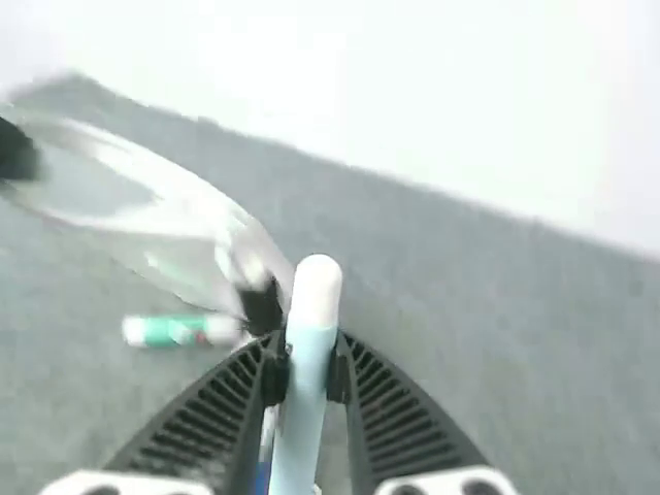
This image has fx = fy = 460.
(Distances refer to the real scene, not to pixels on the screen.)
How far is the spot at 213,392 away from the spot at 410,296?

Around 34.7 centimeters.

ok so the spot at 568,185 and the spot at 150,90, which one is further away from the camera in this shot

My answer is the spot at 150,90.

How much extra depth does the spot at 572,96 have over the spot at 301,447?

The spot at 572,96 is 31.4 centimeters farther back.

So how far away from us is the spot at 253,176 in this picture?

The depth is 55.7 centimeters.

